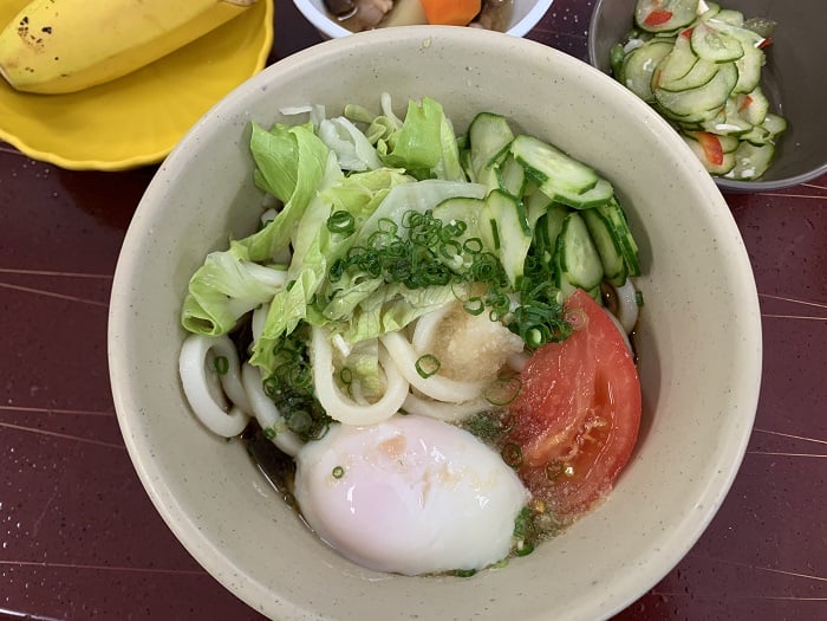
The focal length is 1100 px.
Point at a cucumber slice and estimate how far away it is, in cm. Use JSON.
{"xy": [509, 232], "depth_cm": 26.8}
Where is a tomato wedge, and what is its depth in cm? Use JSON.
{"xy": [578, 413], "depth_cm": 27.1}
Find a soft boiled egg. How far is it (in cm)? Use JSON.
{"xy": [410, 495], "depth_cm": 27.2}
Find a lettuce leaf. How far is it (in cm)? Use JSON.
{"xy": [228, 290], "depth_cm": 26.9}
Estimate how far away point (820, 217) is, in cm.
33.8
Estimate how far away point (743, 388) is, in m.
0.249
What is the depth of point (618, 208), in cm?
27.6
